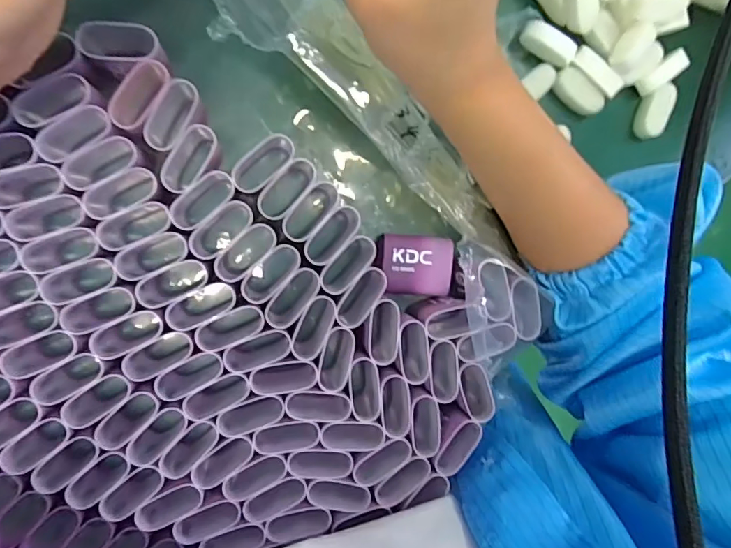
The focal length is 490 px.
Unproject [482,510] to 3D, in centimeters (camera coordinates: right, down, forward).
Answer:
(5.7, 11.7, 24.2)

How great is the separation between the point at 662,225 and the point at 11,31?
285mm

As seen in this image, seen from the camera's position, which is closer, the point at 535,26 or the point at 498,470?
the point at 498,470

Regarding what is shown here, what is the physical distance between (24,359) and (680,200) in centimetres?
28.6

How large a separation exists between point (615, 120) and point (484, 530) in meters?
0.27

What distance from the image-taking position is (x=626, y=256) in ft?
0.82

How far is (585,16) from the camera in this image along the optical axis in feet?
0.93

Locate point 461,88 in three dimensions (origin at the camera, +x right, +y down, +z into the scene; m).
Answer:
(0.041, -0.080, 0.212)

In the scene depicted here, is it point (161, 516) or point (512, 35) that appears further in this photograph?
point (512, 35)

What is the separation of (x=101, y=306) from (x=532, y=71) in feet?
0.94

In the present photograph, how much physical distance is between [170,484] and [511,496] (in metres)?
0.17

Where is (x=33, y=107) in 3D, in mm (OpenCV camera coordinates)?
(-151, -76, 219)

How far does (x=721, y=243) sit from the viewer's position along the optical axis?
1.24 meters

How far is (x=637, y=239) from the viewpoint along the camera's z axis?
250 millimetres

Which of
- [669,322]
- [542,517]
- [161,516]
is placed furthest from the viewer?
[161,516]

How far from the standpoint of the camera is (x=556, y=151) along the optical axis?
230mm

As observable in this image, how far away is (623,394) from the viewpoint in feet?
0.87

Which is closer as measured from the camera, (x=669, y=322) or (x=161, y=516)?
(x=669, y=322)

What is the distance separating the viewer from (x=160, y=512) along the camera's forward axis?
25.7cm

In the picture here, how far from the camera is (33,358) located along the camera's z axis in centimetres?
24.6

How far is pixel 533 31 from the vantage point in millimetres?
287

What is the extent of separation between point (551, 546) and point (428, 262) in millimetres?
151

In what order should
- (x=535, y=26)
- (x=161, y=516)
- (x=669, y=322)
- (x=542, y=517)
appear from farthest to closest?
(x=535, y=26) > (x=161, y=516) > (x=542, y=517) > (x=669, y=322)
